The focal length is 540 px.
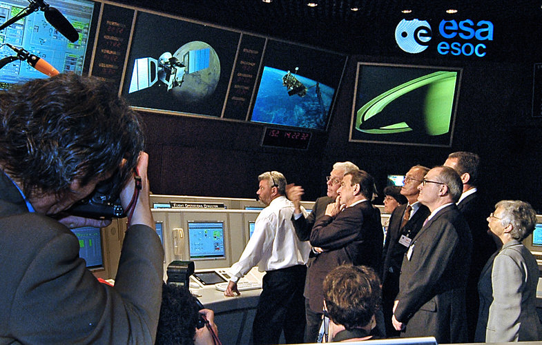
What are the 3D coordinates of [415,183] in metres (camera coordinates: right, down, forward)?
(1.04, 0.08, 3.86)

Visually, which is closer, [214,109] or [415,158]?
[214,109]

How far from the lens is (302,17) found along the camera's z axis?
5.62m

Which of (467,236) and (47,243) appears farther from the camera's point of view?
(467,236)

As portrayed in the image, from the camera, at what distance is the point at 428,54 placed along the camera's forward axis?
20.3 ft

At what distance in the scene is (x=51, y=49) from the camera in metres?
4.36

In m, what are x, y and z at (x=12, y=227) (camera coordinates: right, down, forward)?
(-0.34, 0.07, 0.71)

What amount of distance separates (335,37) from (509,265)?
362 cm

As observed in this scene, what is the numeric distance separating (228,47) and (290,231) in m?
2.35

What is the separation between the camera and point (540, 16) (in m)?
6.10

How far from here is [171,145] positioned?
5.60m

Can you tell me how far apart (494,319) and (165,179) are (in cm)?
363

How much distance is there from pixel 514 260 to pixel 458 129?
369 cm

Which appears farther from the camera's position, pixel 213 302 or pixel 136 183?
pixel 213 302

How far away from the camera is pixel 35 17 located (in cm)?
420

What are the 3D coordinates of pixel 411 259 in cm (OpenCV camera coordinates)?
(75, 46, 286)

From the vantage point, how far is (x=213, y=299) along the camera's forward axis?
3131 mm

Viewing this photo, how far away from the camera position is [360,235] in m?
3.29

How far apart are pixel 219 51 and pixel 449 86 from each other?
2.76m

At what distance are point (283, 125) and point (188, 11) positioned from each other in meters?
1.65

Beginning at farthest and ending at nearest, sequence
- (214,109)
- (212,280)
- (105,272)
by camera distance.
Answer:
(214,109) → (212,280) → (105,272)

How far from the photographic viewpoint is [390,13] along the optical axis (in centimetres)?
565

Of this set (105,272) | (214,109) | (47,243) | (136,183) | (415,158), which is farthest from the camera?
(415,158)
